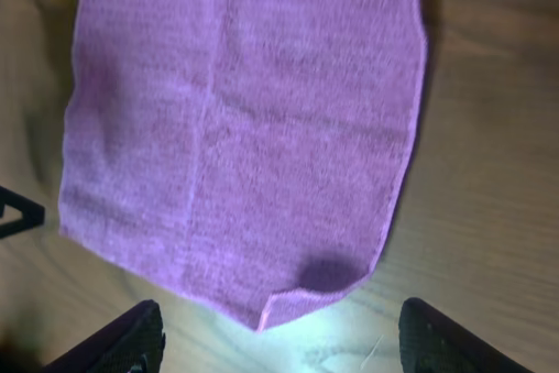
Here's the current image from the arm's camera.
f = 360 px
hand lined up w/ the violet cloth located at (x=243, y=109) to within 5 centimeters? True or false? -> True
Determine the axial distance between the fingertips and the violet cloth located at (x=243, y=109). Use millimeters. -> About 187 millimeters
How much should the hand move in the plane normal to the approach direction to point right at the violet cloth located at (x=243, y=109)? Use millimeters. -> Left by 25 millimeters, then up by 21 millimeters
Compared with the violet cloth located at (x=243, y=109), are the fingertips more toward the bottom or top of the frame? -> Bottom
